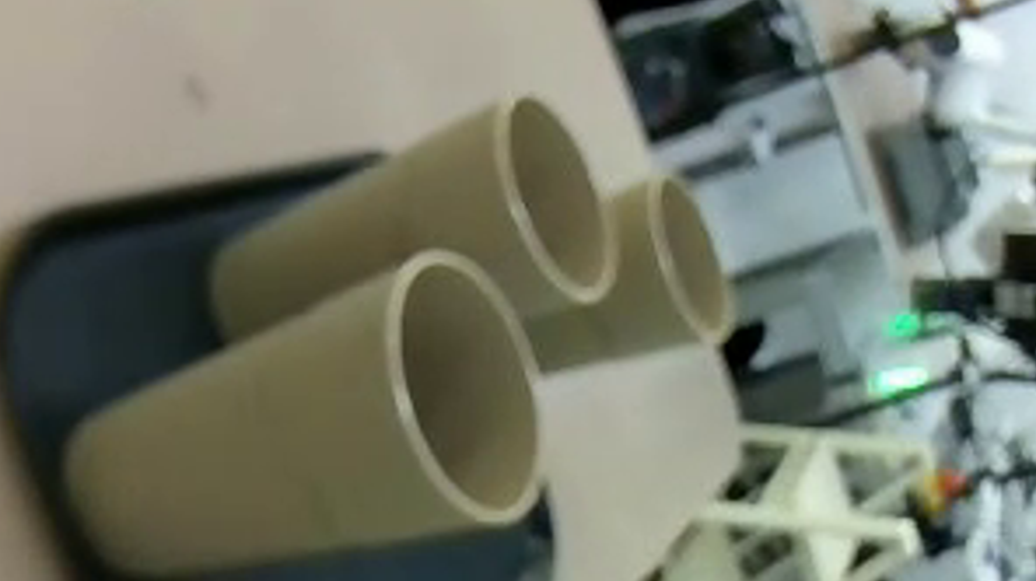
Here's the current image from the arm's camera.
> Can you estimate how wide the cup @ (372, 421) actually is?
about 7.3 cm
